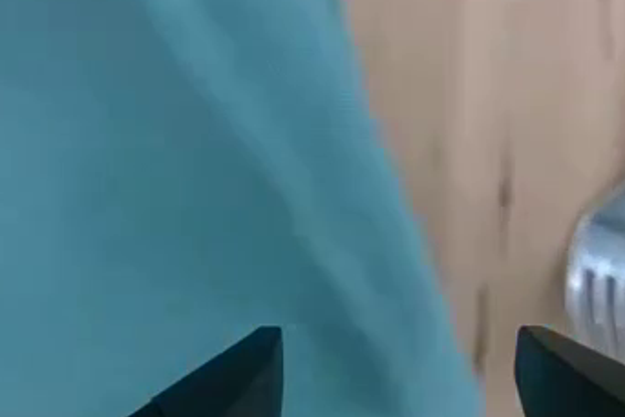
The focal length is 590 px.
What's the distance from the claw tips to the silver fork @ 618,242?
0.094 m
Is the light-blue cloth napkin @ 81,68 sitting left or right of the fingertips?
Left
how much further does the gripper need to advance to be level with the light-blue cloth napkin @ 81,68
0.055 m
